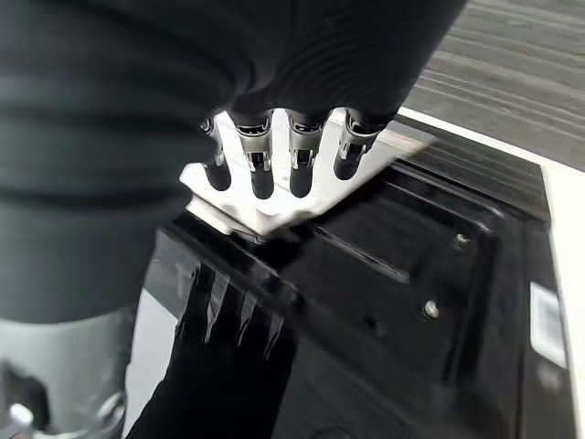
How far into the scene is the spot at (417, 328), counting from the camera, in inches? 6.4
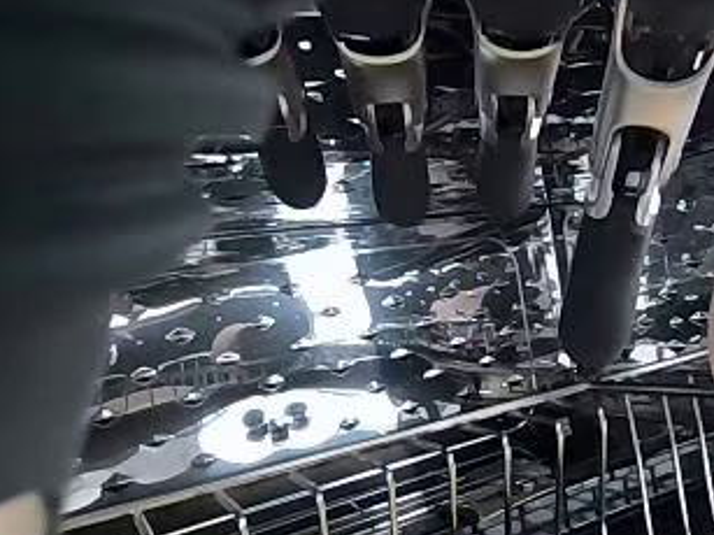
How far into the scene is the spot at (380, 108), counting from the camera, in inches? 5.7
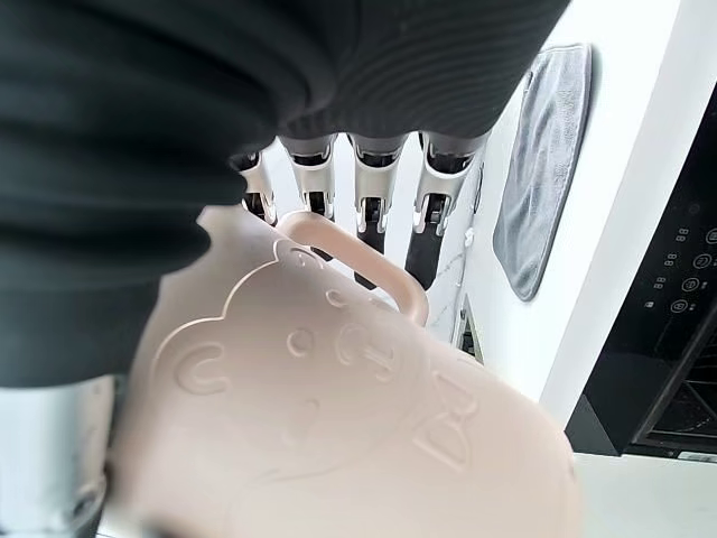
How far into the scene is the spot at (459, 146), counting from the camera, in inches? 3.7
